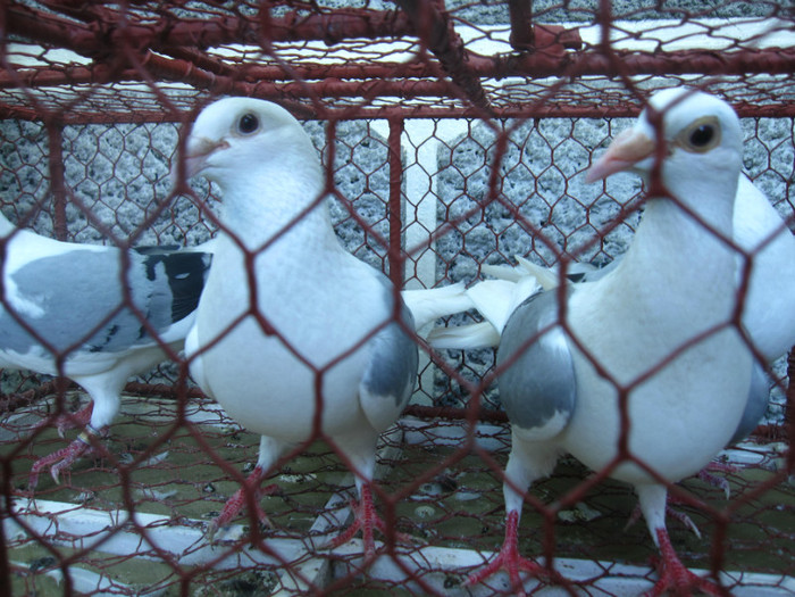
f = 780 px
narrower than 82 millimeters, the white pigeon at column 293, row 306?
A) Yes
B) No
B)
